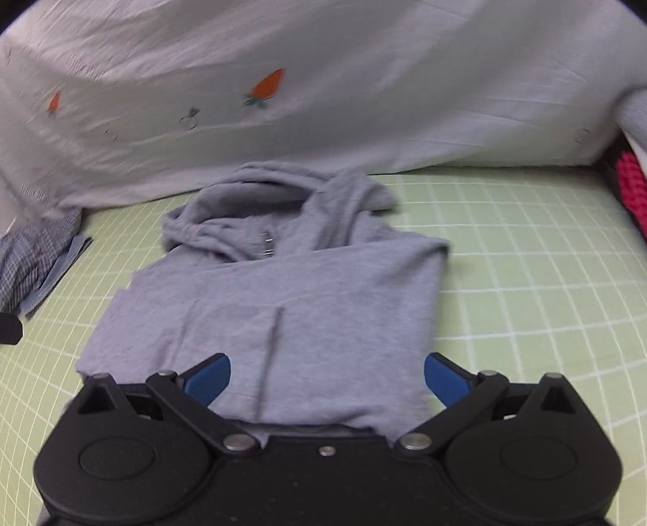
Input: Please estimate how far the surface at (305, 107) lies from the surface at (241, 271). (Unit: inches) Reply in plain English.
Output: ~8.8 inches
Input: whats closer to the camera the surface at (443, 329) or the surface at (241, 271)
Reply in plain English.
Output: The surface at (443, 329) is nearer.
Input: From the camera, how far is the surface at (259, 179)? (Unit: inches) Reply in plain English.
Output: It's 12.8 inches away.
Input: In this picture, how far from the camera is the surface at (279, 371)? (Unit: inches) Reply in plain English.
Output: Somewhere near 8.3 inches.
Input: Is the surface at (305, 107) in front of the surface at (388, 53), as seen from the camera?
Output: No.
Input: I'd like the distance from the camera to the surface at (164, 97). (Unit: inches) Reply in plain English.
Output: Approximately 12.4 inches.
Input: What is the true 3D distance from the surface at (279, 371) to the surface at (259, 179)? (Unit: inches) Reply in plain English.
Output: The distance is about 8.7 inches.
